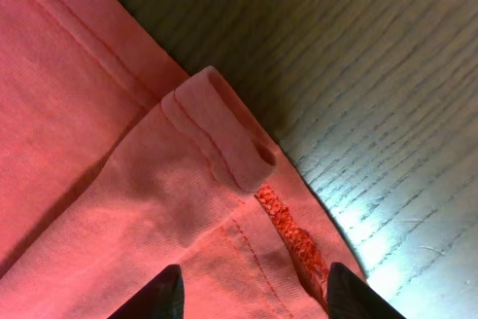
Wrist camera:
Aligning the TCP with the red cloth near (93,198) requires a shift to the left.
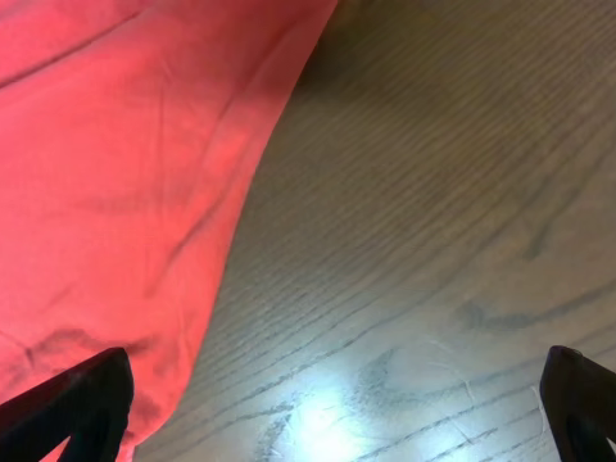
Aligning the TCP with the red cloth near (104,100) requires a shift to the left.
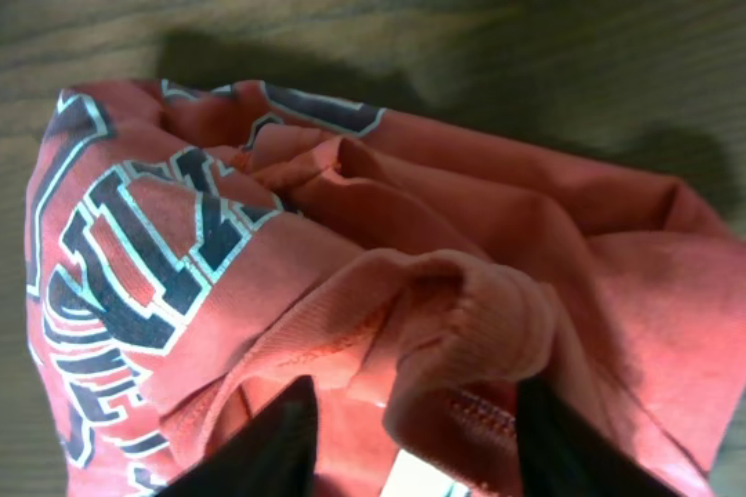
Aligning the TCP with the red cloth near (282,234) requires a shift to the left.
